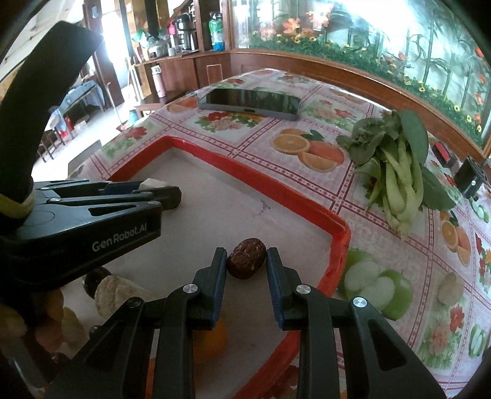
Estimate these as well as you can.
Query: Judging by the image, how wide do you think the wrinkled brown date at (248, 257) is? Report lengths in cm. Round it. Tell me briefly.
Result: Roughly 2 cm.
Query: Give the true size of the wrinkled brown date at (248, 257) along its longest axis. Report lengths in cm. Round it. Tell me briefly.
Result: Maybe 3 cm.
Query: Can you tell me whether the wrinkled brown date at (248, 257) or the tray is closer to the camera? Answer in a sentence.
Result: Pretty sure it's the wrinkled brown date.
